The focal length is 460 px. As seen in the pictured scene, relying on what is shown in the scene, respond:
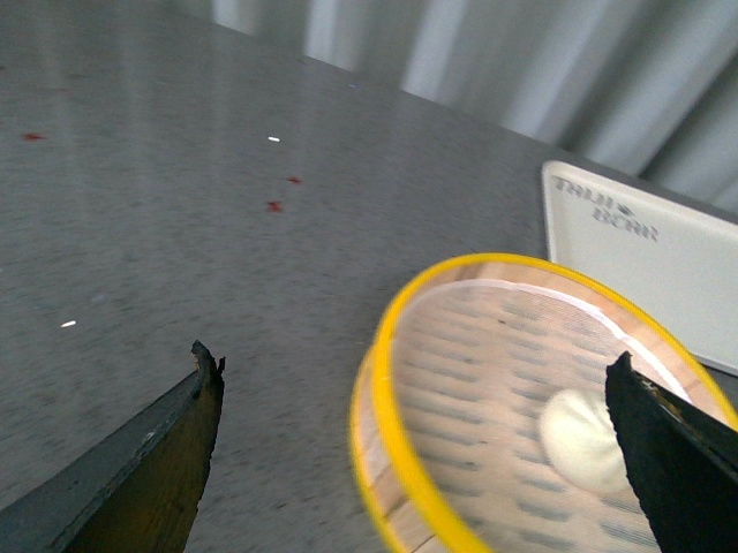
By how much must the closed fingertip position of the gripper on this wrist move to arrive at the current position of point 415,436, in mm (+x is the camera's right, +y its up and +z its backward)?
(17, -61, -147)

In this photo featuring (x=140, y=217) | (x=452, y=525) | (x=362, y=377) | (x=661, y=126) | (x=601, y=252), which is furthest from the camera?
(x=661, y=126)

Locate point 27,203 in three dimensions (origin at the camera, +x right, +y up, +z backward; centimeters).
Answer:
(-25.4, 6.0, -33.9)

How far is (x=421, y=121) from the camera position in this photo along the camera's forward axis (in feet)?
2.06

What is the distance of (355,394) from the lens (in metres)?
0.27

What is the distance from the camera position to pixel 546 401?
0.29m

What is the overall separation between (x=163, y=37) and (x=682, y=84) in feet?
2.20

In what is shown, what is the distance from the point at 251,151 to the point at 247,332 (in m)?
0.23

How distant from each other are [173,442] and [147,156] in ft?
1.32

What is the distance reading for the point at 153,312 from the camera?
29.7cm

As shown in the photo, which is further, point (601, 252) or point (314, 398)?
point (601, 252)

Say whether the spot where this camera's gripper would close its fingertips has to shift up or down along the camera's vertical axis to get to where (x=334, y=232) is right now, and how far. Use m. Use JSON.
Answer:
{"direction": "up", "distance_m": 0.066}

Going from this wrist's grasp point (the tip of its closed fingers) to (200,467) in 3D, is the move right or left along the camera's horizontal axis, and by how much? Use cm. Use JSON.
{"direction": "left", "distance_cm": 4.1}

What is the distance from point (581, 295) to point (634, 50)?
419mm

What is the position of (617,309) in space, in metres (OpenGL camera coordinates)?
(0.179, -0.019, -0.328)

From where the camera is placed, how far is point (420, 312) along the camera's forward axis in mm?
304

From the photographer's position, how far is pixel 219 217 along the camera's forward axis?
0.38 meters

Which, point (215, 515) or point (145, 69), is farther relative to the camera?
point (145, 69)

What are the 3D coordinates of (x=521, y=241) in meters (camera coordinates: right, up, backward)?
(0.155, 0.042, -0.465)

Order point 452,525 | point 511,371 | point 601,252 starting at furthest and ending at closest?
point 601,252 → point 511,371 → point 452,525

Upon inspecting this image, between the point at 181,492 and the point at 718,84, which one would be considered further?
the point at 718,84

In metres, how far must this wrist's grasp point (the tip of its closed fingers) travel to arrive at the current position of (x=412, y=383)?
0.18

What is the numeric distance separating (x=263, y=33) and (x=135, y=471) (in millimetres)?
727

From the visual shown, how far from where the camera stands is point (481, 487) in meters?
0.24

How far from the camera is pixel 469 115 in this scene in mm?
671

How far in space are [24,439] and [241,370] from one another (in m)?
0.11

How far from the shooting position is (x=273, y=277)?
1.134ft
